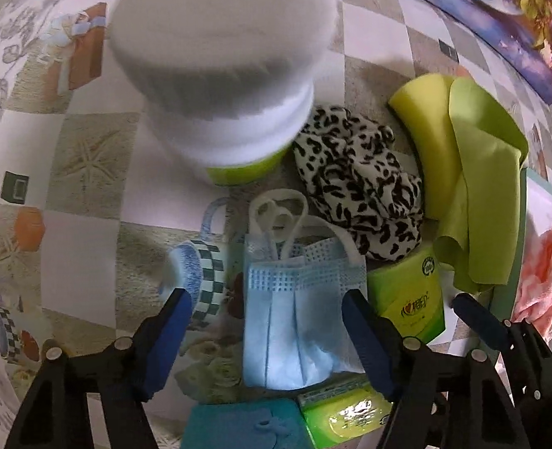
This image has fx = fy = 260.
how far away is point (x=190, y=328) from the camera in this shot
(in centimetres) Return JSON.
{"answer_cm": 13.2}
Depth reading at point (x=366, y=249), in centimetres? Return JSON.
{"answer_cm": 12.4}
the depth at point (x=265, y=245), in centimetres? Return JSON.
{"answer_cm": 12.6}
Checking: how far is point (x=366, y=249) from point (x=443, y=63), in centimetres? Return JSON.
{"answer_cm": 19.3}
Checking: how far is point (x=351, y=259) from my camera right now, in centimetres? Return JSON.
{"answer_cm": 12.1}
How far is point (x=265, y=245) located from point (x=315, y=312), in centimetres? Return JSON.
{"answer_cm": 4.2}
